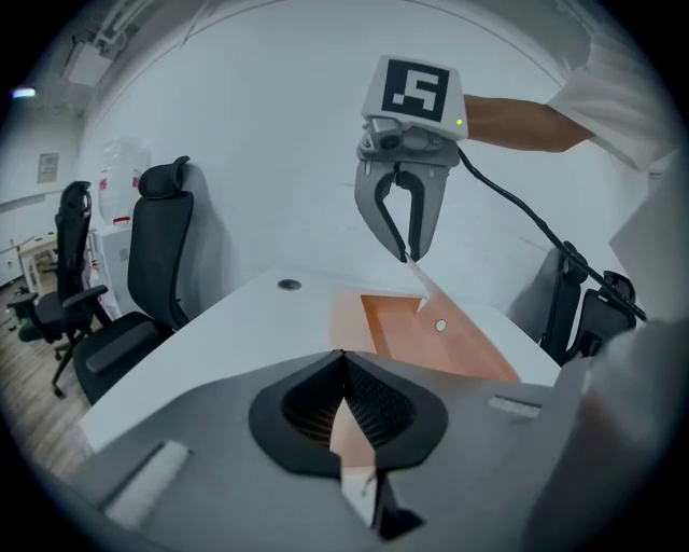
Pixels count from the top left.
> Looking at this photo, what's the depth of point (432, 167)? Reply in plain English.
Point (432, 167) sits 13.7 centimetres from the camera.
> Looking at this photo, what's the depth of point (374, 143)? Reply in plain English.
Point (374, 143) sits 12.7 centimetres from the camera.
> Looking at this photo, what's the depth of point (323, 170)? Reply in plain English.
Point (323, 170) sits 47.5 centimetres from the camera.
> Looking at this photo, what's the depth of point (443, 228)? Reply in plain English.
Point (443, 228) sits 49.1 centimetres from the camera.
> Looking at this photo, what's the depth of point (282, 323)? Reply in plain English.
Point (282, 323) sits 30.4 centimetres from the camera.
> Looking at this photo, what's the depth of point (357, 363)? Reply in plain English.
Point (357, 363) sits 9.2 centimetres from the camera.
